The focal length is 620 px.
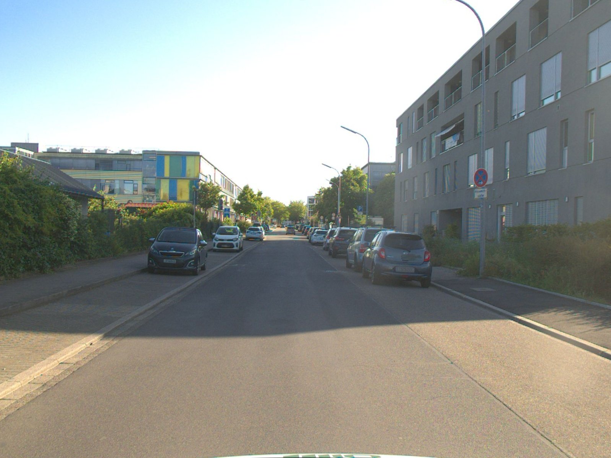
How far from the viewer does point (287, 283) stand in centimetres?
1676

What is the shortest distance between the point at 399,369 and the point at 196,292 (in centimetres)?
862

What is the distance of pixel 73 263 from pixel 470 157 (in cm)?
3730

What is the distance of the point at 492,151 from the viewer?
144 ft

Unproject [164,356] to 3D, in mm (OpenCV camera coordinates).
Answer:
(-1659, 1430, 7247)

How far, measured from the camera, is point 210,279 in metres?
18.2

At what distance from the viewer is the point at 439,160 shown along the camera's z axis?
58.3 metres

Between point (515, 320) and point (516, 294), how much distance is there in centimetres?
366

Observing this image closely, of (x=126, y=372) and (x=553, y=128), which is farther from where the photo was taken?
(x=553, y=128)

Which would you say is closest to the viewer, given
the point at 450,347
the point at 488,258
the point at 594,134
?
the point at 450,347

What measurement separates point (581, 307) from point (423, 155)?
54.9m

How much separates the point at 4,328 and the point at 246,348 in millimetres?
3626

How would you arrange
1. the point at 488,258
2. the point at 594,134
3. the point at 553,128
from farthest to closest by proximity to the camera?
the point at 553,128
the point at 594,134
the point at 488,258

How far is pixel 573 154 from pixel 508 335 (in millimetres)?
24647

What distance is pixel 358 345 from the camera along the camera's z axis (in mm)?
8162

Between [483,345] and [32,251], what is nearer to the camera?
[483,345]

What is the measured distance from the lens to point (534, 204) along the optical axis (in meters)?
36.4

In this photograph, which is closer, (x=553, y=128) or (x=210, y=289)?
(x=210, y=289)

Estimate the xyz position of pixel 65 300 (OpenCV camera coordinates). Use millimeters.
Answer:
(-4715, 1350, 12086)

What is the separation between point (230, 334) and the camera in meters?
8.98

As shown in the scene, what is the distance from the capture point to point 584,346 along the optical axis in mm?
9023

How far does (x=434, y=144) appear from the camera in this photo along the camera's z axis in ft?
202

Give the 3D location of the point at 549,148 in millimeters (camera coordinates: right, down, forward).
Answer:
(13485, -4234, 34209)
